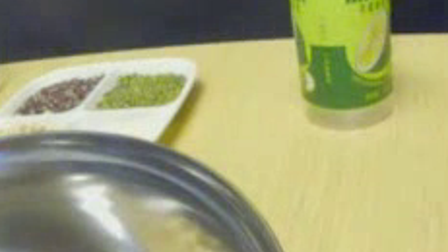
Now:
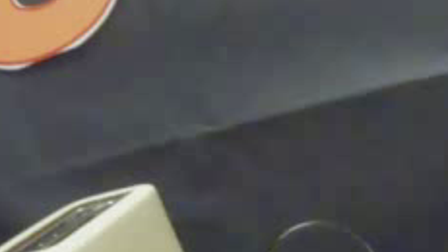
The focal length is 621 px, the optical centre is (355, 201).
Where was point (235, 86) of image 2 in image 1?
out of view
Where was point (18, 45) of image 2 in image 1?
out of view
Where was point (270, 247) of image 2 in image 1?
out of view
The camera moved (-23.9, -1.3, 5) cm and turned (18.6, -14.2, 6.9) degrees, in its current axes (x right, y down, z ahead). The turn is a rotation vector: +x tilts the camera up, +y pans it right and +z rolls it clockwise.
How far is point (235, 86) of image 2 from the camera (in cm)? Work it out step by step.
In image 1: out of view, so can't triangulate
Depth ≈ 67.3 cm
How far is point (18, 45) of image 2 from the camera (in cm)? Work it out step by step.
In image 1: out of view, so can't triangulate
Depth ≈ 66.2 cm
